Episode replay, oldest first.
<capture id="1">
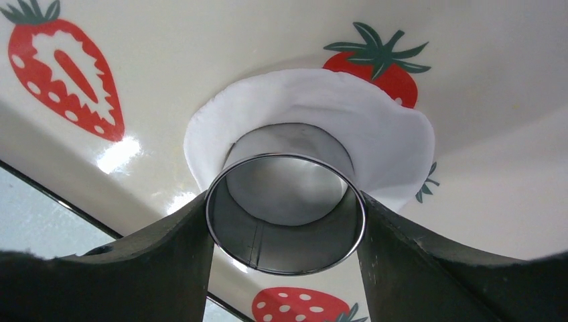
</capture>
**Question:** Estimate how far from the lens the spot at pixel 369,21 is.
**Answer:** ~0.114 m

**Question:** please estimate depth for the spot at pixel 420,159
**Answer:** ~0.139 m

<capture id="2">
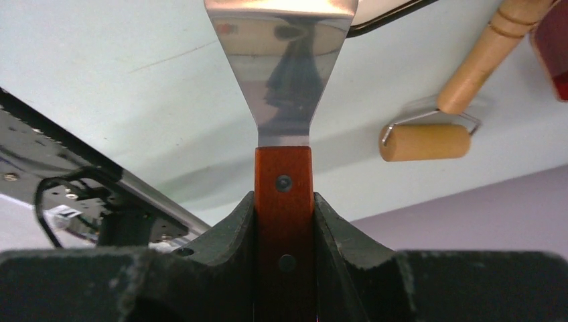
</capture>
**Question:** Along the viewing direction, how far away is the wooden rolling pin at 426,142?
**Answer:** ~0.312 m

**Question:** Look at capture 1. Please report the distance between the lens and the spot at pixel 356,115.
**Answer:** ~0.128 m

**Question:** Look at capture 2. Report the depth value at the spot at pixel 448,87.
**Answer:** ~0.278 m

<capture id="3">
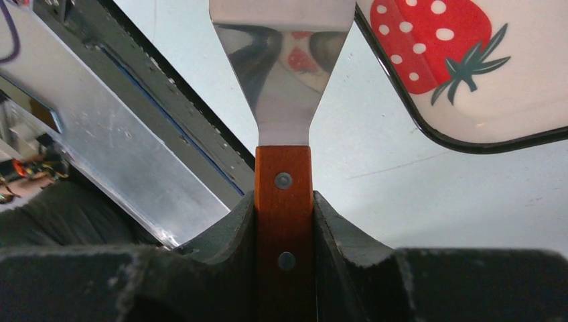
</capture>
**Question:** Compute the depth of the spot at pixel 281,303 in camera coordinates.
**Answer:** ~0.101 m

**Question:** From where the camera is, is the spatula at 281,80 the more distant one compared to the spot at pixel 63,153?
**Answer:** No

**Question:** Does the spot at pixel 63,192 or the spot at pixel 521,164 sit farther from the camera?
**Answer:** The spot at pixel 63,192

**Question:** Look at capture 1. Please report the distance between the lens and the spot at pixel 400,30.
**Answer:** ~0.114 m

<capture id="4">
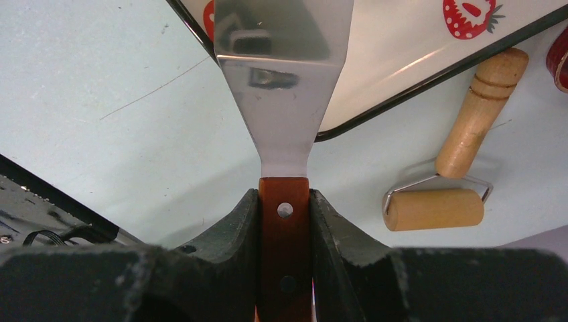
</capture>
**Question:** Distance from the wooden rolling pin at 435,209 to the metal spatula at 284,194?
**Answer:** ~0.232 m

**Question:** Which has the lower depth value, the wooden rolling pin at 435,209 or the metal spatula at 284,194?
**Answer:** The metal spatula

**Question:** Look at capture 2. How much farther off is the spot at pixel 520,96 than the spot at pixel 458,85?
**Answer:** ~0.053 m

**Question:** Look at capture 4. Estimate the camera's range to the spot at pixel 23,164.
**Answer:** ~0.246 m

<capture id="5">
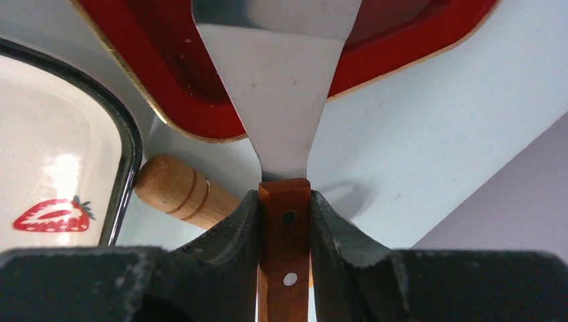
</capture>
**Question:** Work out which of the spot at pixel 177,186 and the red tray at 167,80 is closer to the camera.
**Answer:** The red tray at 167,80

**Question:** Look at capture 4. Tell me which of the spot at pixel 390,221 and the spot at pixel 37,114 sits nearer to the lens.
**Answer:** The spot at pixel 37,114

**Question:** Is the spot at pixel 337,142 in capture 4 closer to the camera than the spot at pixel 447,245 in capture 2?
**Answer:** Yes

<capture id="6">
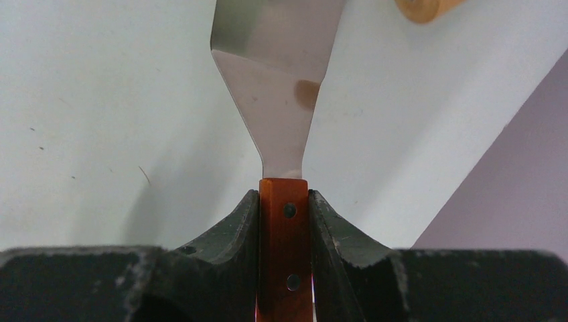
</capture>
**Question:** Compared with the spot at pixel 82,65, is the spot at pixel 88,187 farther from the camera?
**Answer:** Yes

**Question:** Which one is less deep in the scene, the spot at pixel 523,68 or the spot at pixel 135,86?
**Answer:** The spot at pixel 135,86

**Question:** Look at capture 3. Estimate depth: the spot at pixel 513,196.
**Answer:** ~0.227 m

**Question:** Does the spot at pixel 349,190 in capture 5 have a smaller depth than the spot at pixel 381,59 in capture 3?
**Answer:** No

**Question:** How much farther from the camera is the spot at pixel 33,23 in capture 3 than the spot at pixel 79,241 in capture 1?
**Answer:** 0.180 m

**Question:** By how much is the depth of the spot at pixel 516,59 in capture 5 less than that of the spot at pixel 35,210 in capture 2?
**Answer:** 0.136 m

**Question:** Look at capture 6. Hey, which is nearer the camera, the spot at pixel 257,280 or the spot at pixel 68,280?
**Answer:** The spot at pixel 68,280

